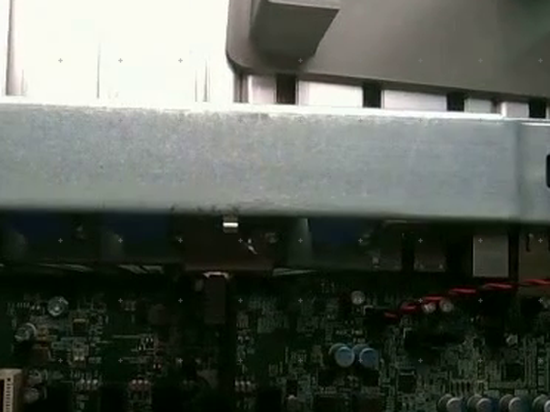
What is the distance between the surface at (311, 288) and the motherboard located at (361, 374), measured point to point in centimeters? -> 4.1
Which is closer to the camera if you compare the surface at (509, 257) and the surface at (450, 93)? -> surface at (509, 257)
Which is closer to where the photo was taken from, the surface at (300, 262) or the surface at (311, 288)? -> surface at (300, 262)
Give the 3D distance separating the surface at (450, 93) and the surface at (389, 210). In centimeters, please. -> 20.8
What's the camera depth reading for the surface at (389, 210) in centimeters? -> 9.0
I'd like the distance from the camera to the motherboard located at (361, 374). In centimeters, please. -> 23.7
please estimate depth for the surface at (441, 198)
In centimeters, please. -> 9.1
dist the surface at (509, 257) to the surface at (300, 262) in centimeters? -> 12.7
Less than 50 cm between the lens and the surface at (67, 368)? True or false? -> true
